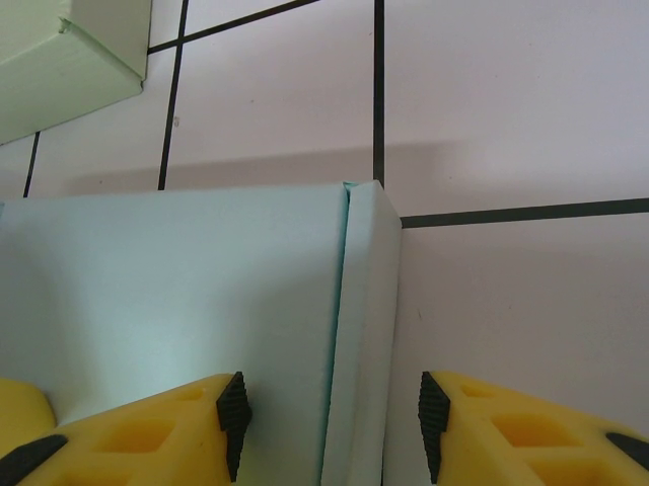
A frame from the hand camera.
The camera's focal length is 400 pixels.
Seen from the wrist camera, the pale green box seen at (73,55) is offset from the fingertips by 112 millimeters to the left.
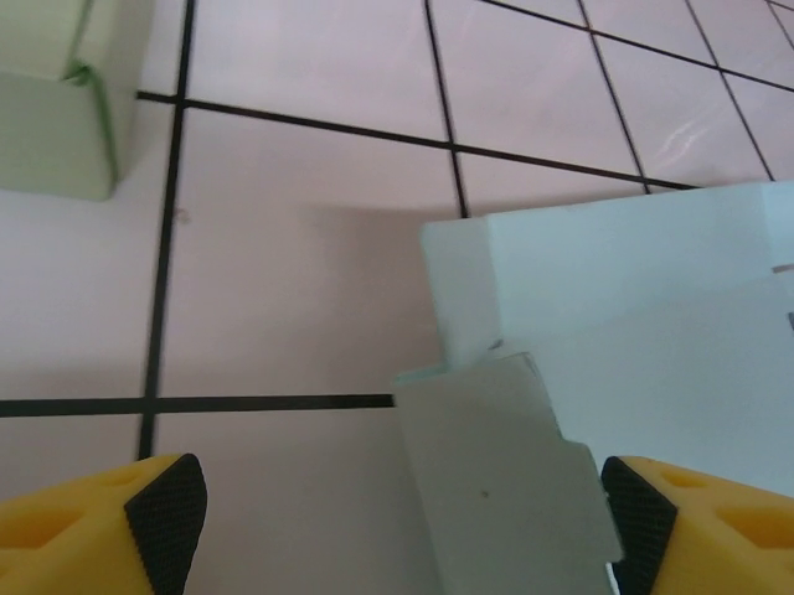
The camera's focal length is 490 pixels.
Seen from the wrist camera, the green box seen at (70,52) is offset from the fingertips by 74 millimeters to the left.
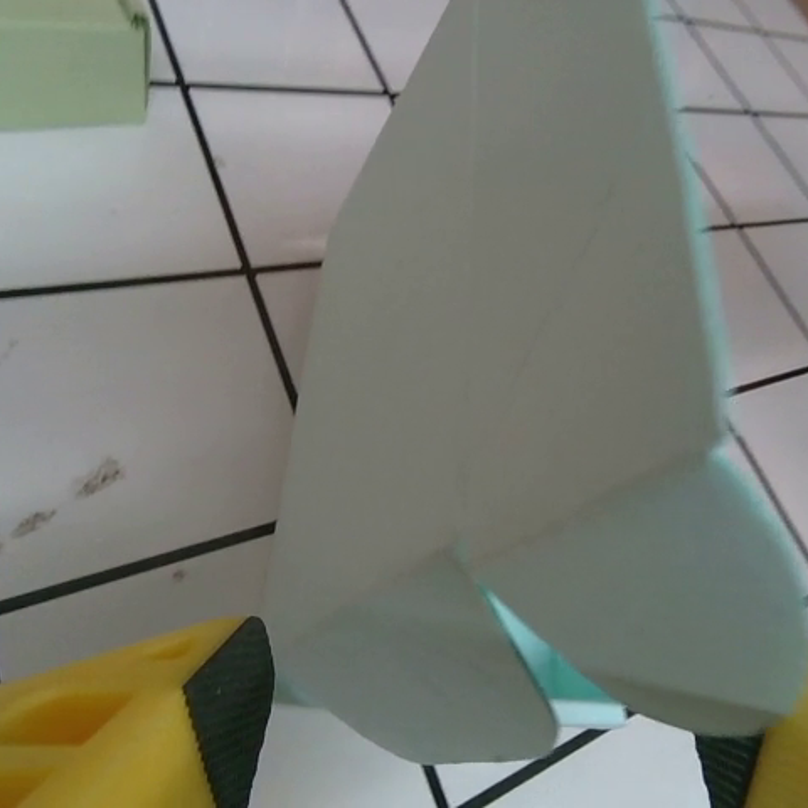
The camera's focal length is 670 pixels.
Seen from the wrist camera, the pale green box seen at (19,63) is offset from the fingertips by 156 millimeters to the left.
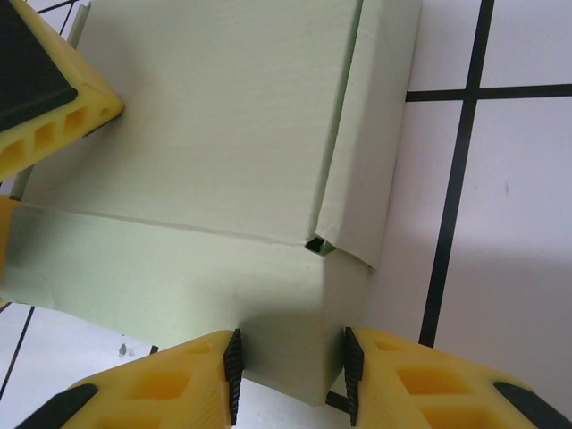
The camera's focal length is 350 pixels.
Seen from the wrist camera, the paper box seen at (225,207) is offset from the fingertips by 18 millimeters to the left.
